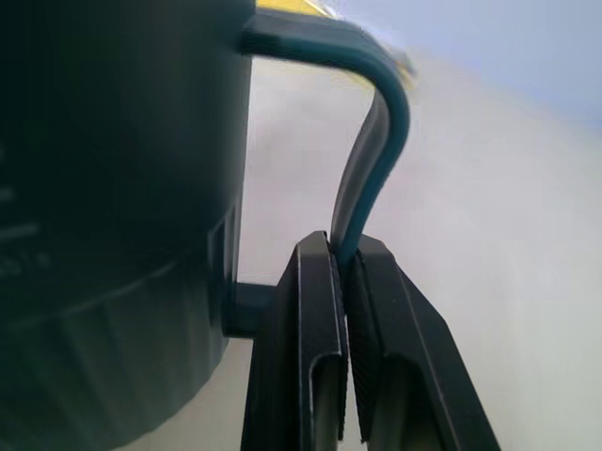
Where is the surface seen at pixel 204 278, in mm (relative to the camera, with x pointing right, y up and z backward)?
(-18, -11, -74)

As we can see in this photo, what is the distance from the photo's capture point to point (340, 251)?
7.7 cm

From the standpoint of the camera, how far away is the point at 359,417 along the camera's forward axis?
6.9 centimetres

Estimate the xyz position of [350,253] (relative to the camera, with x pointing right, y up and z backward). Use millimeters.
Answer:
(11, -6, -76)

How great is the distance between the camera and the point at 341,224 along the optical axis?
0.248ft

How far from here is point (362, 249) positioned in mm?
77

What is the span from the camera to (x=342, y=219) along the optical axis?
2.95 inches

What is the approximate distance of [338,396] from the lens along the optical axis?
6.1cm

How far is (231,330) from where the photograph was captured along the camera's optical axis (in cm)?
9.3

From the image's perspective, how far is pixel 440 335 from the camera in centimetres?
6.3

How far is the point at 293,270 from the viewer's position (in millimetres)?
73

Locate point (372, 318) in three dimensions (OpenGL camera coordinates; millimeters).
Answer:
(13, -16, -63)
